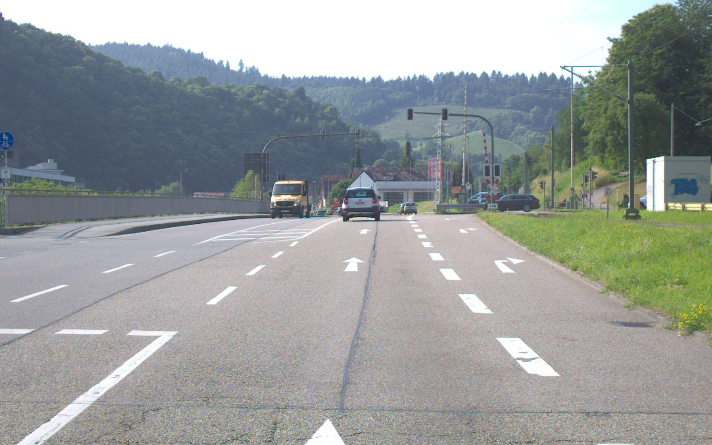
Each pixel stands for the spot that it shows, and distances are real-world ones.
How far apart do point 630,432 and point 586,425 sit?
1.07 feet

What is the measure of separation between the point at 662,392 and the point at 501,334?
150 inches

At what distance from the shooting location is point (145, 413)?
8.74 metres

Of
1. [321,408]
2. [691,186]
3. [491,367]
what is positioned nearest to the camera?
[321,408]

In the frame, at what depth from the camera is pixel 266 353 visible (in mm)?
11937

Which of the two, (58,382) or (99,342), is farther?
(99,342)

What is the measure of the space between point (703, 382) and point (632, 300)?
26.0ft

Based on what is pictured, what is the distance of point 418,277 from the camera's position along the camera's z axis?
21.8 meters

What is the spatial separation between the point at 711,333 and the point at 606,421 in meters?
5.95

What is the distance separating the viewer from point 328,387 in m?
10.0

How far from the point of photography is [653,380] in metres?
10.7

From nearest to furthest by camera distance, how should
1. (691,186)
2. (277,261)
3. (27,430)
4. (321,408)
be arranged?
(27,430)
(321,408)
(277,261)
(691,186)

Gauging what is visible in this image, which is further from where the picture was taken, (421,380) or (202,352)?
(202,352)

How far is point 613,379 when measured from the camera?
10699mm

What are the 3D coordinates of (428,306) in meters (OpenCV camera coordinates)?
(0.91, 1.04, 16.97)

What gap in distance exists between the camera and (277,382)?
33.6 feet

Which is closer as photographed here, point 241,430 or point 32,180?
point 241,430

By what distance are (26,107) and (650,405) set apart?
1399 inches

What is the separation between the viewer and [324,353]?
12.0m

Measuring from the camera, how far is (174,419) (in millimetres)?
8576

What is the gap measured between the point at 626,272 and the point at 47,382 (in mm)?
12658

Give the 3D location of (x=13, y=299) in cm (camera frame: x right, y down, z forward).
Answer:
(-419, 94, 1665)

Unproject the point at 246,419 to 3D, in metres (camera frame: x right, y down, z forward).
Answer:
(-0.69, 1.23, 8.59)
